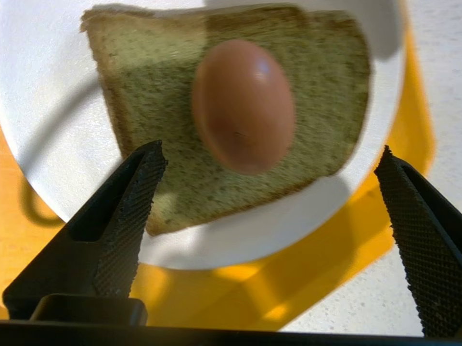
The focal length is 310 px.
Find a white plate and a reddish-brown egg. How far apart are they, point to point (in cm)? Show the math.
White plate: pixel (43, 120), depth: about 13.8 cm
Reddish-brown egg: pixel (242, 106), depth: about 12.3 cm
Gap across the image: about 8.8 cm
Depth gap = 13.8 - 12.3 = 1.5 cm
Straight-line distance = sqrt(gap across the image^2 + depth gap^2) = sqrt(8.8^2 + 1.5^2) = 8.9 cm
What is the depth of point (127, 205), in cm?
8.9
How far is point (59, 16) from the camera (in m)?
0.123
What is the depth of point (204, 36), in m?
0.134
